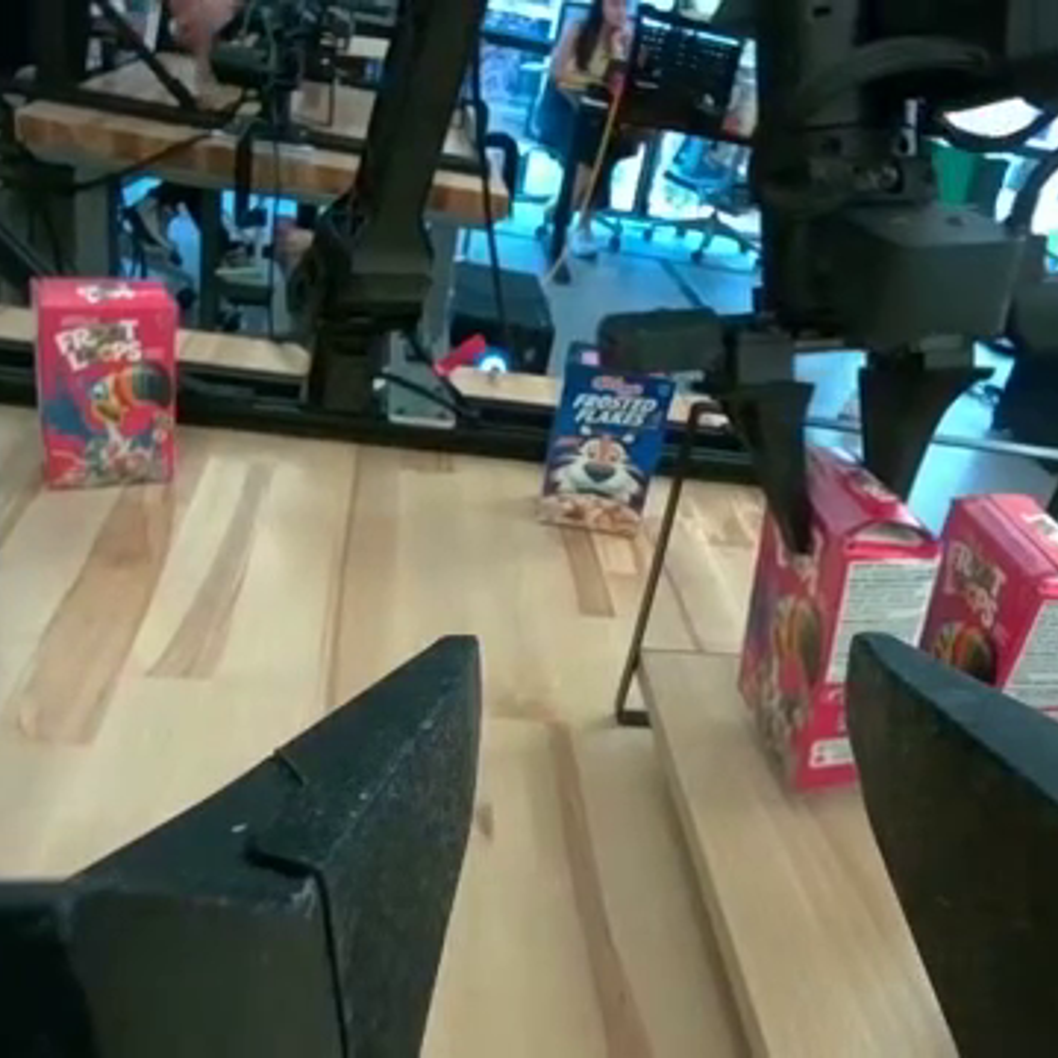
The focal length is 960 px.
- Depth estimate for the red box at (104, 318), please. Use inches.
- 22 in from the camera.
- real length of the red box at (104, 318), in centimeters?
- Maybe 13 cm.
